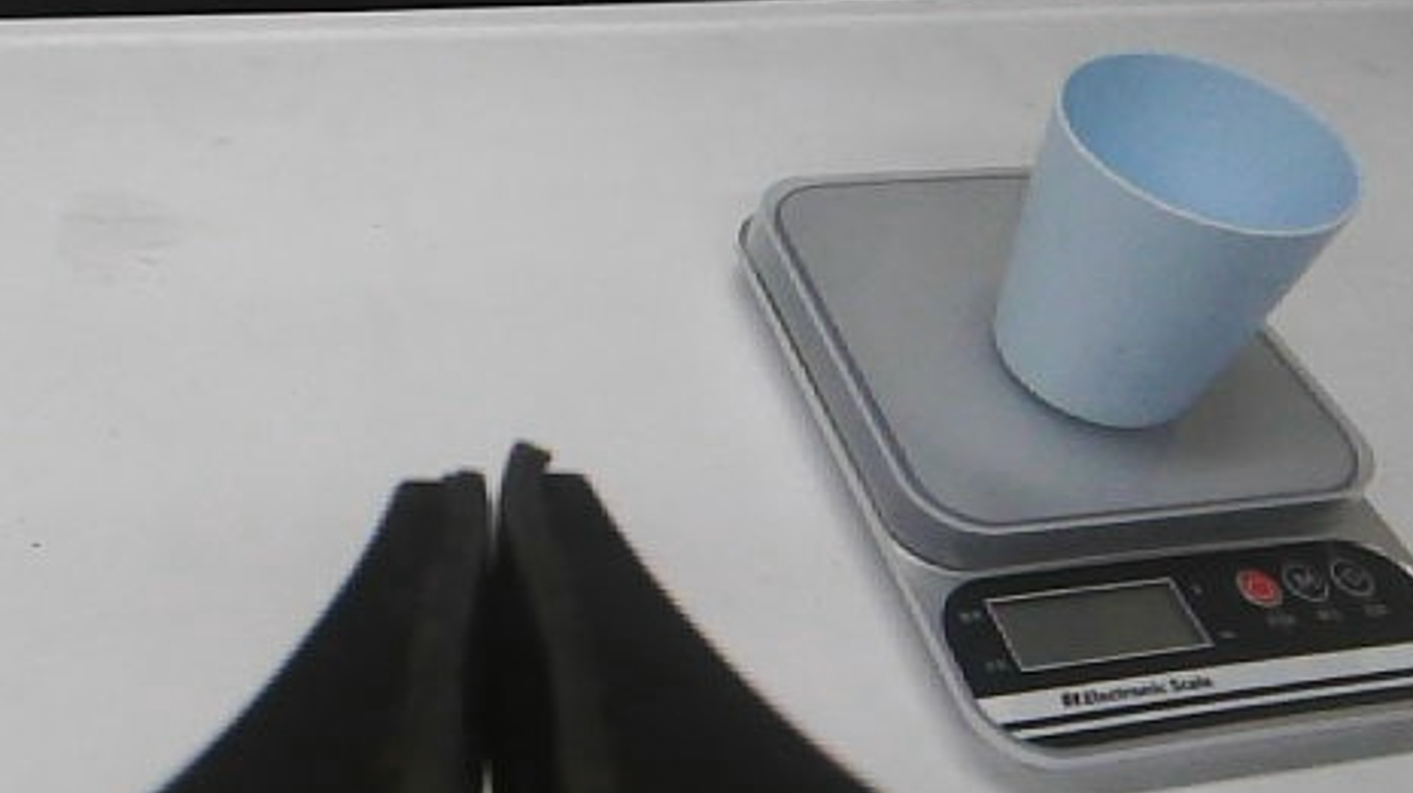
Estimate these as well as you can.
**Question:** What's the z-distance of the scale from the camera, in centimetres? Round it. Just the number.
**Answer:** 40

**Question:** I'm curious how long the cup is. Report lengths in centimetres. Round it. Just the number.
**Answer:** 10

